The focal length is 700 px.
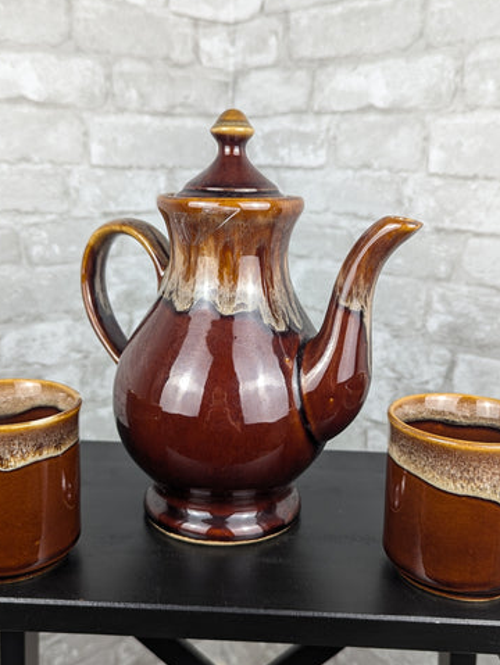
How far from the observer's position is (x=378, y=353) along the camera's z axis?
968 mm

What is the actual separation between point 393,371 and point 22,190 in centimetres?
55

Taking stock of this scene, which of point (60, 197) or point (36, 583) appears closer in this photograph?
point (36, 583)

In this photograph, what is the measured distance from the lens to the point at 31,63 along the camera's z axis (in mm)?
870

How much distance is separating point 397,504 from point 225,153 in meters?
0.32

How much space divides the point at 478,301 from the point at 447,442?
0.39 meters

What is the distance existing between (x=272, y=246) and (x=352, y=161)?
16.5 inches

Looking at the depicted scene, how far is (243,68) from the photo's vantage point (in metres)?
1.07

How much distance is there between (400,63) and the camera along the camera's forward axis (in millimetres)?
879

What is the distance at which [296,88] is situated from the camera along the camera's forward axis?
3.29 ft

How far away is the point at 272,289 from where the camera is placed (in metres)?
0.58

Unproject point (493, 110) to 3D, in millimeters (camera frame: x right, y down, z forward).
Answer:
(278, -253, 805)

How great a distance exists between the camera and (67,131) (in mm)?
918

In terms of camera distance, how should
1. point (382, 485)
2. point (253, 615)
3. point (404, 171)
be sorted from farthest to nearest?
point (404, 171) > point (382, 485) > point (253, 615)

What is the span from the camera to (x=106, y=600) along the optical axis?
1.75ft

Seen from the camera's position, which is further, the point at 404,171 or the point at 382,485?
the point at 404,171

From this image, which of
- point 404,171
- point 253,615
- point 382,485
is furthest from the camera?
point 404,171

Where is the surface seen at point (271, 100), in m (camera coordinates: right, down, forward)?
(0.03, -0.34, 1.04)

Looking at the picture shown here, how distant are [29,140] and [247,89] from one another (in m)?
0.35

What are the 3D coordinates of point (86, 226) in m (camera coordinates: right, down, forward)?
(-0.23, -0.15, 0.96)

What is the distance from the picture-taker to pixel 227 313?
561mm

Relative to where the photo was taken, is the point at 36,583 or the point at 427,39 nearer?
the point at 36,583

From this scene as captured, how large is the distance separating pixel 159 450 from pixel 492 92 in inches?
22.1
